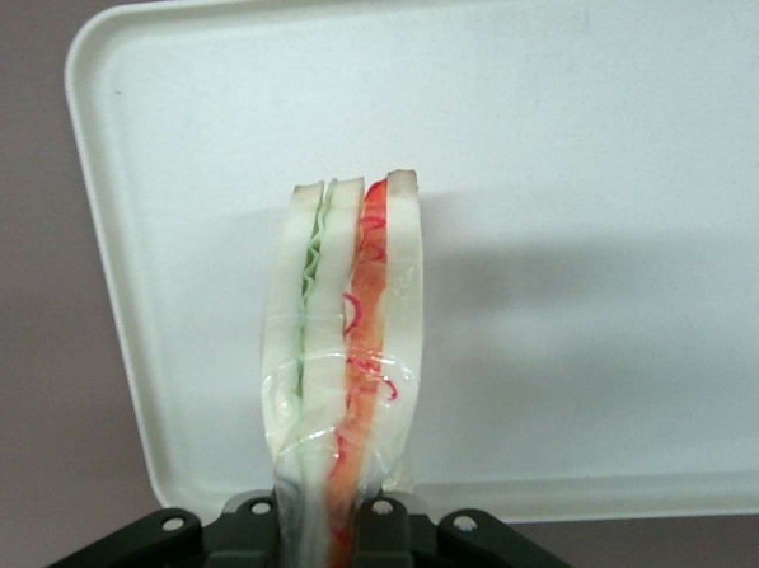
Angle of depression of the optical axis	78 deg
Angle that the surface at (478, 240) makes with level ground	1 deg
